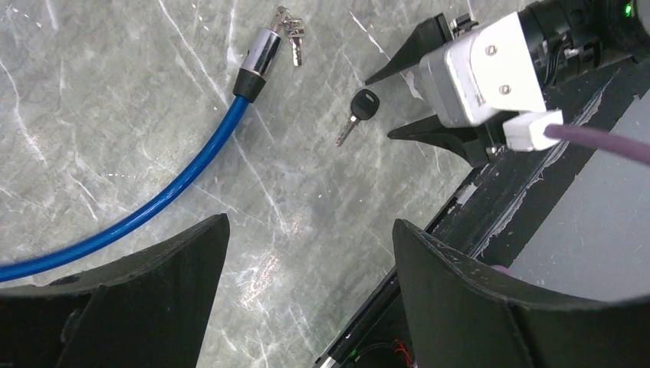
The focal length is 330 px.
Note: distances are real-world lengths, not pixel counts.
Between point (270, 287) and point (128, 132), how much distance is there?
0.617 ft

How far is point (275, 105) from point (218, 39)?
73 millimetres

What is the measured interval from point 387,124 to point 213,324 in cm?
26.0

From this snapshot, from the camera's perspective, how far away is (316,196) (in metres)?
0.327

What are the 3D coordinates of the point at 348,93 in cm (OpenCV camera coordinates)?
(2.4, -9.0, 32.5)

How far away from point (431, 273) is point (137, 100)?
0.272 metres

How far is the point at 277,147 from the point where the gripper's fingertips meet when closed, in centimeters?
17.4

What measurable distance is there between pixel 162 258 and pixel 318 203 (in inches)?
9.44

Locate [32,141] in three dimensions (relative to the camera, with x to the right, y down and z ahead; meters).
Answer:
(-0.225, -0.034, 0.253)

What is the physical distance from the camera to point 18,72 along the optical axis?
24.6 centimetres

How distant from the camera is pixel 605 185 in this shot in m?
0.444

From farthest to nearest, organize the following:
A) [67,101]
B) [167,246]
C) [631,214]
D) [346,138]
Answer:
[631,214], [346,138], [67,101], [167,246]

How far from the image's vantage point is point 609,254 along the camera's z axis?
1.523 ft

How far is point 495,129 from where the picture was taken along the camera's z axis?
21.0 cm

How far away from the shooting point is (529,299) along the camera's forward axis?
0.209 ft

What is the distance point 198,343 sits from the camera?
0.386 feet

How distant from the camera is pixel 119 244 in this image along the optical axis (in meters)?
0.279

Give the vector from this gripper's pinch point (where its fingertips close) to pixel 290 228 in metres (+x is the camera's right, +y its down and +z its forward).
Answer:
(-0.026, 0.024, 0.174)

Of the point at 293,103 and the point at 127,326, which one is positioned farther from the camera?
the point at 293,103

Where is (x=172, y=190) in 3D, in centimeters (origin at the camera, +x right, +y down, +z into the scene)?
(-12.7, 0.4, 27.6)

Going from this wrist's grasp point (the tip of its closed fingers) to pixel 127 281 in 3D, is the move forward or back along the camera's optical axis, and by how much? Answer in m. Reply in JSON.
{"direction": "back", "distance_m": 0.074}

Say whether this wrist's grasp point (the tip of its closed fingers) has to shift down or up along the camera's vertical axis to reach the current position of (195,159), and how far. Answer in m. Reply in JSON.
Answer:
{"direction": "up", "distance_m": 0.040}

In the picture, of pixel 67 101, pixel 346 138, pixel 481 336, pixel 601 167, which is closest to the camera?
pixel 481 336

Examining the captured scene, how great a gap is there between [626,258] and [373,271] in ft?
1.332

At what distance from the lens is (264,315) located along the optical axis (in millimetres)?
325

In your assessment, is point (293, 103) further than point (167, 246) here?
Yes

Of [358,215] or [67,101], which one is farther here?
[358,215]
